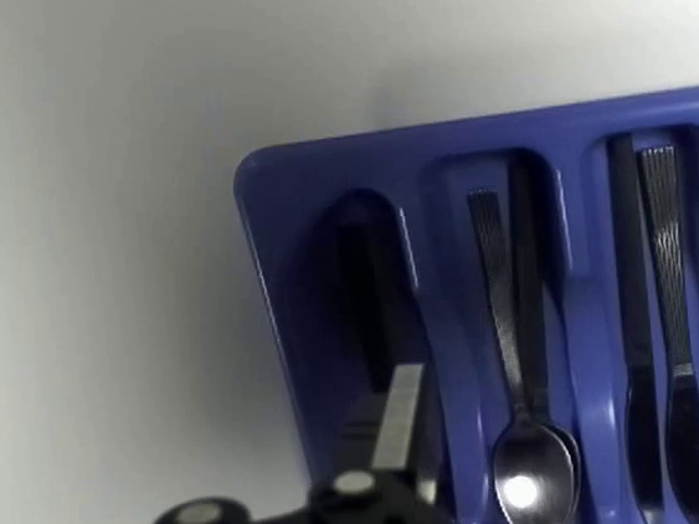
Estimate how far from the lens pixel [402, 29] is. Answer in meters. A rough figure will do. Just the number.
0.40
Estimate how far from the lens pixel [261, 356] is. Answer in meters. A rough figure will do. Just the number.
0.47
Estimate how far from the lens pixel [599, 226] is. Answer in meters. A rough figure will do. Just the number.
0.38
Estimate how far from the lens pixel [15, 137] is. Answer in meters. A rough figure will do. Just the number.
0.45
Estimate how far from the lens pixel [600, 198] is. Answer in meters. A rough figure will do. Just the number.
0.38
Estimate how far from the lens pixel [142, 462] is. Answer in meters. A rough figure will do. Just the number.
0.50
